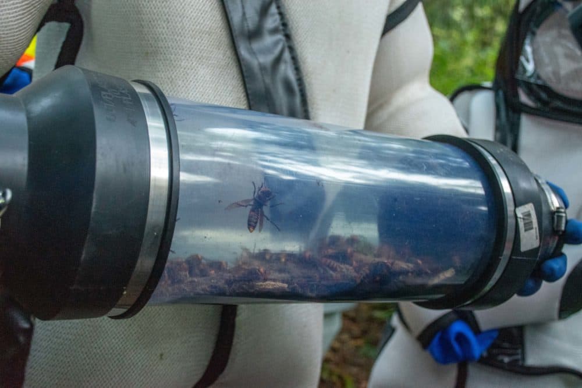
[request] Before I go further, how long is the white sticker label located at x=528, y=227 (mm)? Leave out the unit.
[reply] 41
[request] Quick check: the clear plastic canister wider than 59 mm?
[reply] Yes.
[request] Quick question, how long is the metal clamp band located at x=153, y=200 (mm)? Leave out the unit.
[reply] 162
